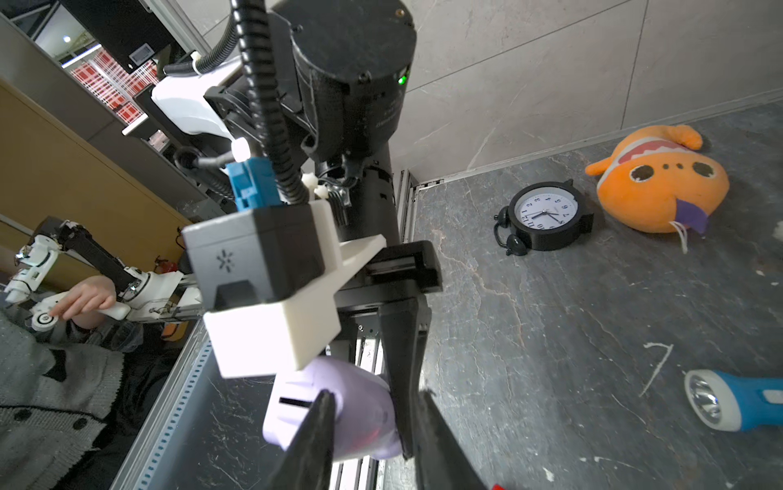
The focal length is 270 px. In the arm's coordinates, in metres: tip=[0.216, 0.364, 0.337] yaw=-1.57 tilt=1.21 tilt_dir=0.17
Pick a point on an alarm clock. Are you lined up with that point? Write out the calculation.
Alarm clock: at (547, 217)
Going straight down, the gripper lands at: (488, 472)
Offset right in the image ≈ 0.165 m
Offset up in the image ≈ 0.292 m
Image right, in the arm's axes = (cos(yaw), sin(yaw)) = (cos(-1.57), sin(-1.57)) = (0.001, -1.000)
Image up, in the arm's axes = (-sin(yaw), cos(yaw)) = (1.000, 0.001)
Move = offset right × image right + offset up × image up = 0.165 × (0.001, -1.000) + 0.292 × (1.000, 0.001) = (0.292, -0.165) m
Goal = tip + move = (0.216, 0.364) + (0.292, -0.165) = (0.508, 0.199) m
Length of the move = √(0.292² + (-0.165)²) = 0.335 m
Lined up (within 0.02 m)? 0.335 ≥ 0.02, so no
